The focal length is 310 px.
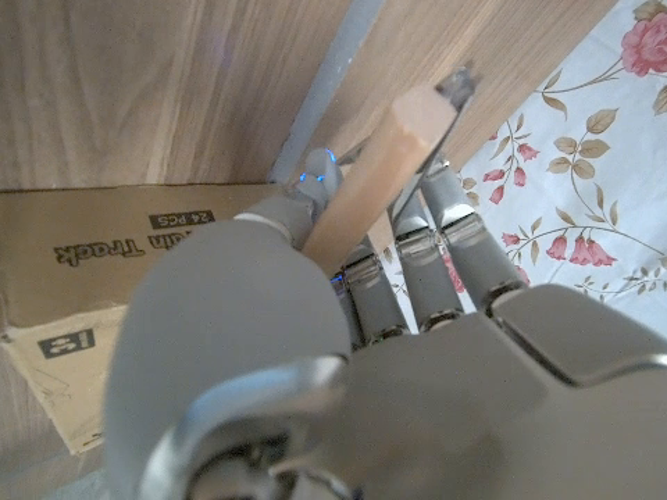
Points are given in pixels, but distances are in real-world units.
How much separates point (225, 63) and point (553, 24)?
279mm

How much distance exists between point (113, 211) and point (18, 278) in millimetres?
45

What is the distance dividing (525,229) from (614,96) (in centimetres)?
14.1

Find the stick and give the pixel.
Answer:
(377,188)

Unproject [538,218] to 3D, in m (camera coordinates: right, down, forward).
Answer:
(0.239, -0.033, 0.347)

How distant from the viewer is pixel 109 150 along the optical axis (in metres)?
0.153

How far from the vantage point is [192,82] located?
0.148 meters

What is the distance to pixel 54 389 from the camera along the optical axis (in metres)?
0.164

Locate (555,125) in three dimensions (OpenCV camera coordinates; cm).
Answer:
(24.2, -12.4, 32.7)

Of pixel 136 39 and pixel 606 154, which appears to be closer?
pixel 136 39

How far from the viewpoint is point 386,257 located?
502 mm

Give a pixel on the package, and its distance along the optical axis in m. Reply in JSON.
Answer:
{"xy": [92, 278], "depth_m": 0.138}

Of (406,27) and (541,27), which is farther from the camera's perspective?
(541,27)

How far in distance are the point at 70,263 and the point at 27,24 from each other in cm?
8.0

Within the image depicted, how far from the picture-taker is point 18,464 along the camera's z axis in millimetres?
389

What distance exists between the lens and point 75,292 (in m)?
0.132

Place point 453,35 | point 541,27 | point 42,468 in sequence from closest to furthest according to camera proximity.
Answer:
1. point 453,35
2. point 541,27
3. point 42,468

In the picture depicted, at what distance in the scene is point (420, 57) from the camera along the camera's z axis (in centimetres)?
20.9

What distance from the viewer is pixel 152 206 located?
0.170 m
